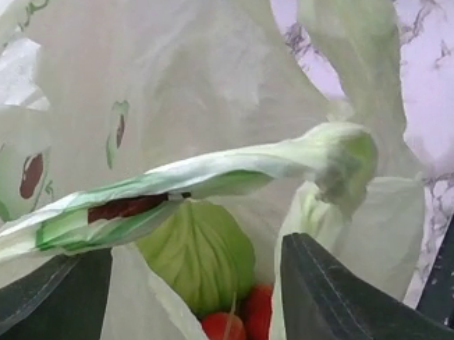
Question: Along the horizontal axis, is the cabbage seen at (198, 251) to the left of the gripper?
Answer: Yes

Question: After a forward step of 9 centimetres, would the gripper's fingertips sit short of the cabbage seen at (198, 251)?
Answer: Yes

